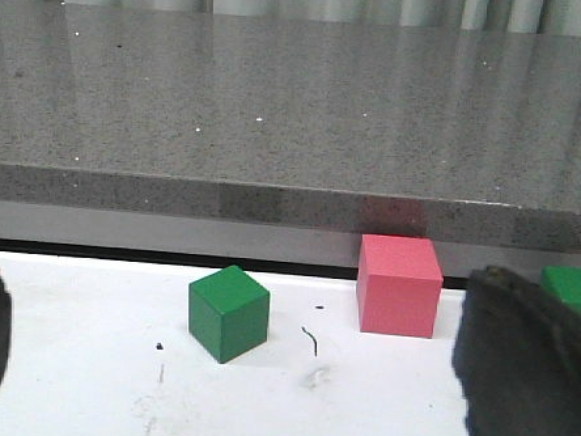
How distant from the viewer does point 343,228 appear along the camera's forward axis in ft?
1.949

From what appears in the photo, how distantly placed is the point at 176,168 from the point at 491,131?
355mm

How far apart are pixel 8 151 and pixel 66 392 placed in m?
0.247

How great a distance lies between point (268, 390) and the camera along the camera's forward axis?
0.494 m

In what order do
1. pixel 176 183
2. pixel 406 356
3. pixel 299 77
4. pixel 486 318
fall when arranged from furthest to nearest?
pixel 299 77 > pixel 176 183 > pixel 406 356 > pixel 486 318

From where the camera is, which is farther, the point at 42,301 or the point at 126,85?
the point at 126,85

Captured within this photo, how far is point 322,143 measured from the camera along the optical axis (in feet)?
2.166

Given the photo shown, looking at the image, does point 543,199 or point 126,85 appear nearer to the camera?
point 543,199

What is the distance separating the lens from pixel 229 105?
2.416 ft

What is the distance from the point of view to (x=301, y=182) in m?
0.581

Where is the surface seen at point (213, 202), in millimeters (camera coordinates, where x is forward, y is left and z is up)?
(586, 70, 14)

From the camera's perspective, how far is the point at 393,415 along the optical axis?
1.592 ft

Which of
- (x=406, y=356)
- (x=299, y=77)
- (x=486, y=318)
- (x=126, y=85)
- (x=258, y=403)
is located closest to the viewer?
(x=486, y=318)

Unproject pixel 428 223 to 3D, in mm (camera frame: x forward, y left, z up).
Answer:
(587, -123, -4)

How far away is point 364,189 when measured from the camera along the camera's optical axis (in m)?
0.580

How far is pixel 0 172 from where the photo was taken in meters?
0.577

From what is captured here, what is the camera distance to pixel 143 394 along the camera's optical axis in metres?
0.480

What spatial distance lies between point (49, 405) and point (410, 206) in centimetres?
33.2

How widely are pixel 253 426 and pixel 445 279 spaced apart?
0.809 ft

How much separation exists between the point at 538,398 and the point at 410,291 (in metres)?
0.457

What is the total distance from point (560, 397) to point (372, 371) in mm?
452

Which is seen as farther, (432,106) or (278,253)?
(432,106)

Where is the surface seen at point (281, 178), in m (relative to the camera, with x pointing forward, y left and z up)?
(0.586, 0.008, 0.036)
